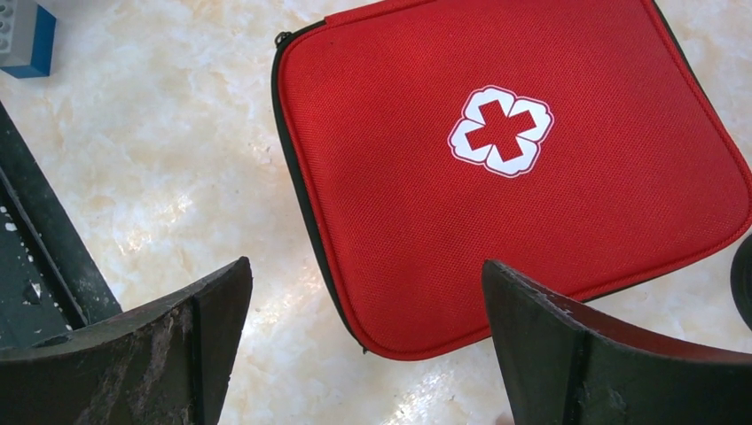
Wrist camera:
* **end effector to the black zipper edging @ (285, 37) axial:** 0.179 metres
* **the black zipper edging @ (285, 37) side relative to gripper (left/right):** left
